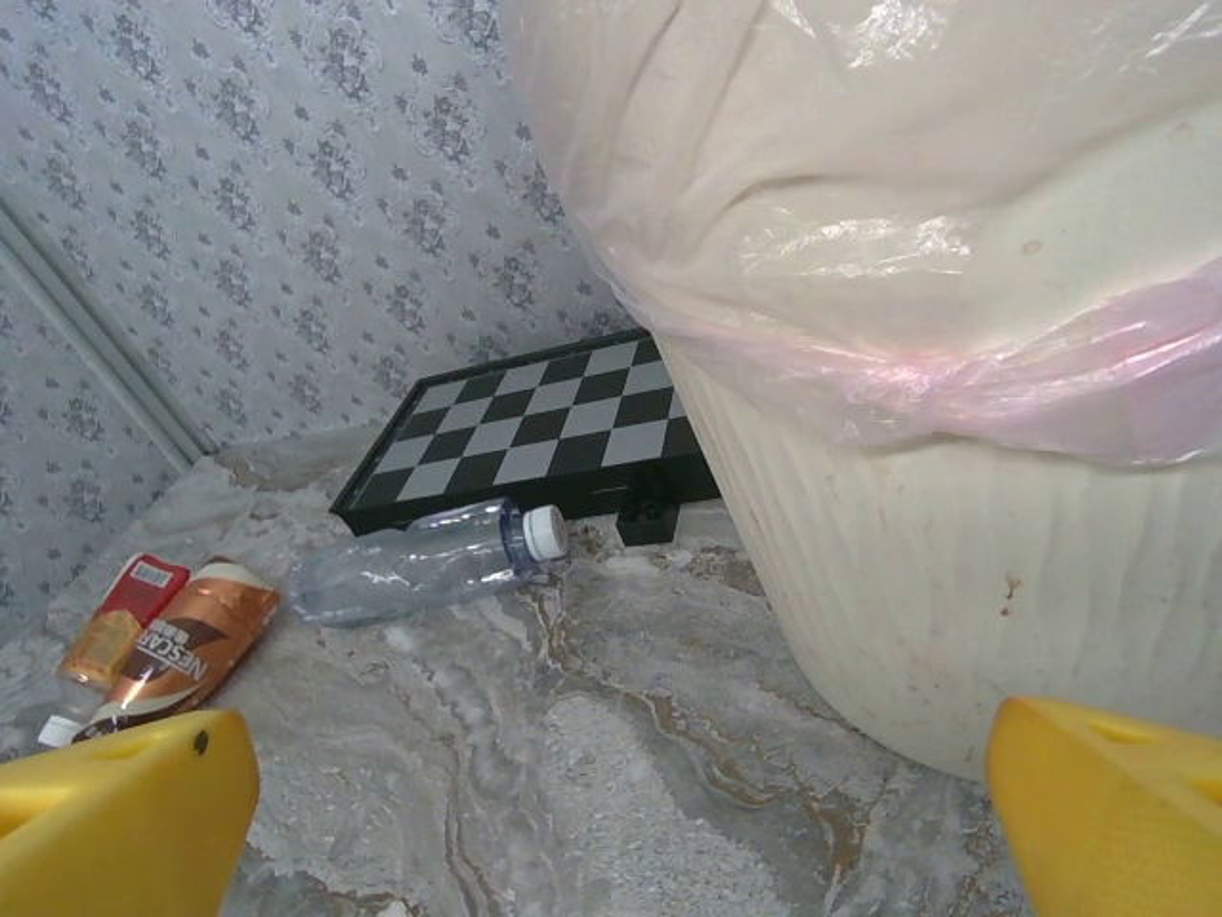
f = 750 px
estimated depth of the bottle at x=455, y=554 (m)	0.447
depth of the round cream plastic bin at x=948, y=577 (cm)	21.0
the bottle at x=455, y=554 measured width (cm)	5.6
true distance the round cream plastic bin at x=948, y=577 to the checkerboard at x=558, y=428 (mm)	349
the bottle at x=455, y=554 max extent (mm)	185
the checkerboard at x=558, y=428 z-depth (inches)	20.8
